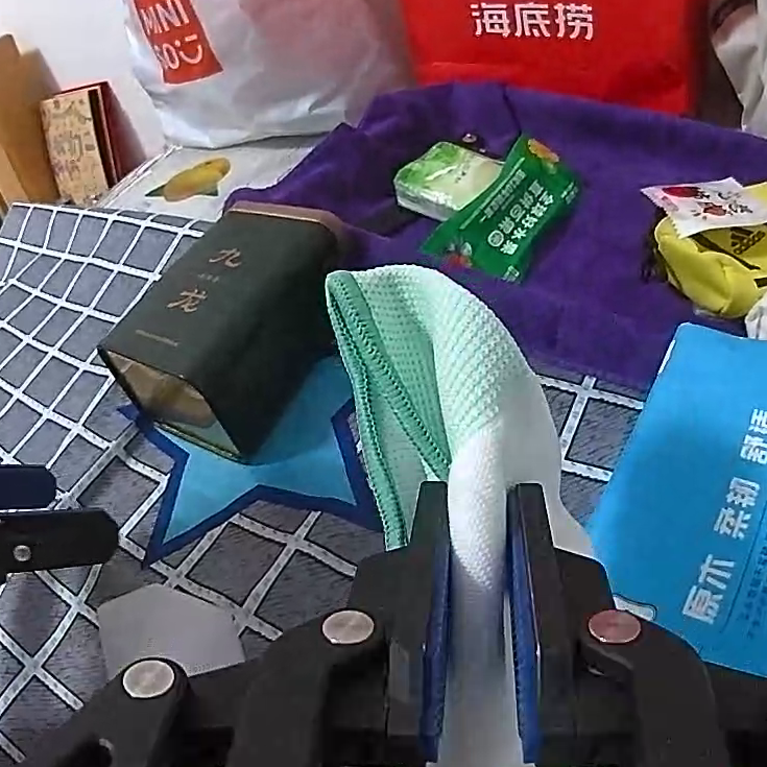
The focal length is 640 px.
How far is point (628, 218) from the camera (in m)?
0.378
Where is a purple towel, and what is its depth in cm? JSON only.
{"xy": [622, 170], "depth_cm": 41.9}
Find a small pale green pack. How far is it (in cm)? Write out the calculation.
Position in the image: (445, 176)
Edges: (404, 208), (480, 153)
Span in the image = √((480 − 404)² + (208 − 153)²) = 94 px
True span ≈ 5.9 cm
Depth = focal length × true span / span in the image = 640 × 5.9 / 94 = 40.2 cm
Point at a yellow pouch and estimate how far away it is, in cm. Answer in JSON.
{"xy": [728, 242], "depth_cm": 30.7}
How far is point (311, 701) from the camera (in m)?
0.062
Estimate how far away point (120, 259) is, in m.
0.413
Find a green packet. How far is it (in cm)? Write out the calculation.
Position in the image: (503, 223)
Edges: (478, 195), (536, 247)
Span in the image = √((536 − 478)² + (247 − 195)²) = 78 px
True span ≈ 4.4 cm
Depth = focal length × true span / span in the image = 640 × 4.4 / 78 = 36.1 cm
